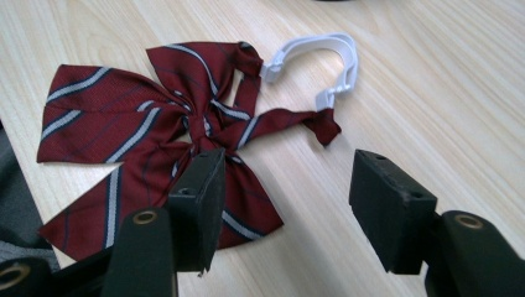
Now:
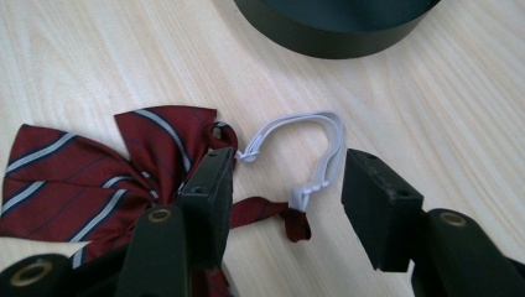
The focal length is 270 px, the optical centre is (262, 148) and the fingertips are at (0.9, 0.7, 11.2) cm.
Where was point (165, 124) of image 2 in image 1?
[194, 53]
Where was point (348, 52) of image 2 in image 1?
out of view
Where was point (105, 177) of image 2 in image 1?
[139, 101]
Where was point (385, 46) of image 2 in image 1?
out of view
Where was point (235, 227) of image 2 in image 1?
[263, 136]
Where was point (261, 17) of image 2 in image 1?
out of view
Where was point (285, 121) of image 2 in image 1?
[301, 42]
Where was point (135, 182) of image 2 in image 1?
[168, 102]
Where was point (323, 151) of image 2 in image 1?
[339, 72]
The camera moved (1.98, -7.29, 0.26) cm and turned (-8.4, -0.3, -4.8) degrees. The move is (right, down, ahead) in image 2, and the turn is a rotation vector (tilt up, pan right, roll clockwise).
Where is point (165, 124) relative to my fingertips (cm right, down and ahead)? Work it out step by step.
In image 1: (194, 53)
Lens distortion: small
Corrected for the turn = (194, 53) rotated by (8.4, 0.3, 4.8) degrees = (201, 0)
Shift in y = 0 - 124 = -124 px
Pixels from centre = 0 - 148 = -148 px
Depth = (focal length * move down - pixels from centre * move ahead) / shift = (270 * (-7.29) - (-148) * 0.26) / (-124) = (-1968.3 - (-38.48)) / (-124) = -1929.82 / (-124) = 15.6 cm
Right of the camera = (x - centre x) * depth / focal length = (165 - 262) * 15.6 / 270 = -5.6 cm
Down from the camera = (y - centre y) * depth / focal length = (124 - 148) * 15.6 / 270 = -1.4 cm
From the fingertips = (right, down, depth) - fingertips = (-5.6, -1.4, 15.6) - (0.9, 0.7, 11.2) = (-6.5, -2.1, 4.4) cm
Is that point where the fingertips would close? no
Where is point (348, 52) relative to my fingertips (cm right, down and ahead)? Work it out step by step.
In image 1: out of view, so can't triangulate
Depth ~ 16.9 cm
Right of the camera = (x - centre x) * depth / focal length = (348 - 262) * 16.9 / 270 = 5.4 cm
Down from the camera = (y - centre y) * depth / focal length = (52 - 148) * 16.9 / 270 = -6.0 cm
From the fingertips = (right, down, depth) - fingertips = (5.4, -6.0, 16.9) - (0.9, 0.7, 11.2) = (4.5, -6.7, 5.7) cm
Is that point where the fingertips would close? no
